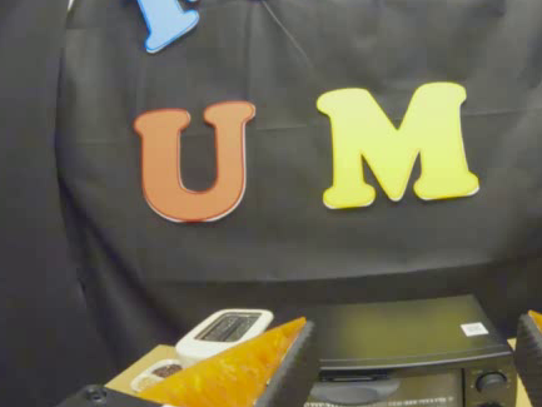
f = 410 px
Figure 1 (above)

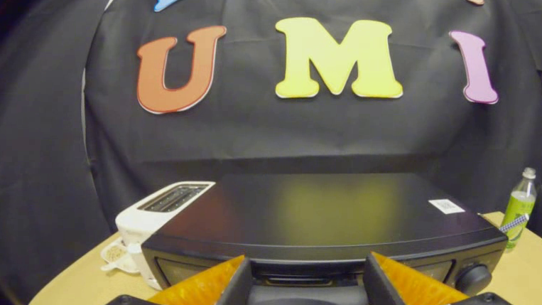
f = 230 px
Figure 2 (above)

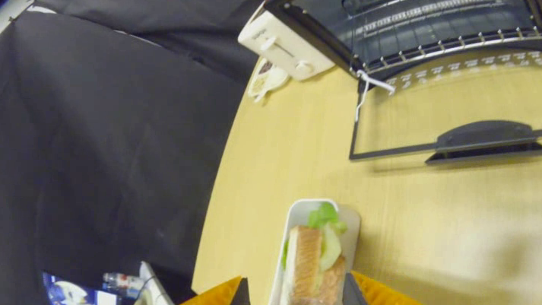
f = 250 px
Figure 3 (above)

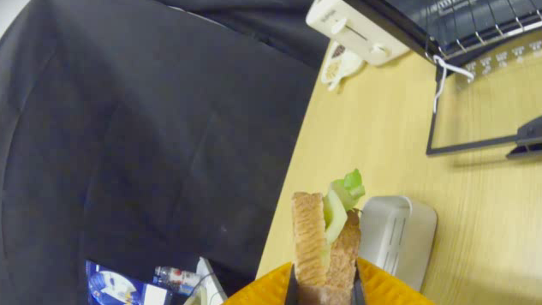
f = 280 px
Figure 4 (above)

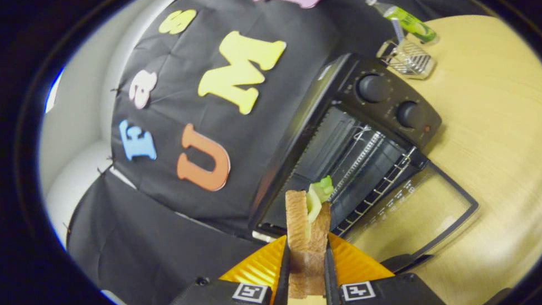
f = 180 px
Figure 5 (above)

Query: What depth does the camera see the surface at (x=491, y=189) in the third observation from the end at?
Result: approximately 14.1 cm
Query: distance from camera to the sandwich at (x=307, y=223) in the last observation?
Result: approximately 11.7 cm
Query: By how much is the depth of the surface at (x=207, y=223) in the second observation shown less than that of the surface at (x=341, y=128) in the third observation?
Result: 12.5 cm
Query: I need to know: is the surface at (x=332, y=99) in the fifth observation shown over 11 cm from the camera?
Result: yes
